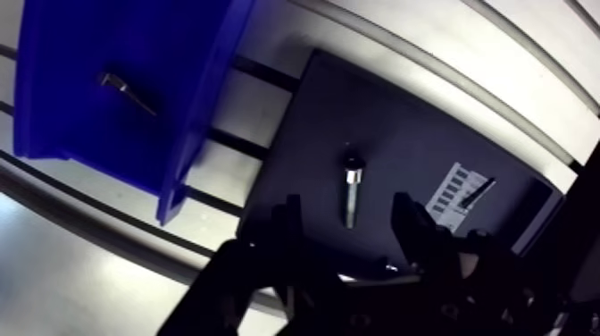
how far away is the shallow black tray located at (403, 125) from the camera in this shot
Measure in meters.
Roughly 0.202 metres.
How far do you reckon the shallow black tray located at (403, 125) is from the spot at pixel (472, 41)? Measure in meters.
That's roughly 0.072 metres.
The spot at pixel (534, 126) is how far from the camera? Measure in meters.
Roughly 0.206 metres.
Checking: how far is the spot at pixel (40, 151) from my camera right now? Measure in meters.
Its depth is about 0.169 metres.
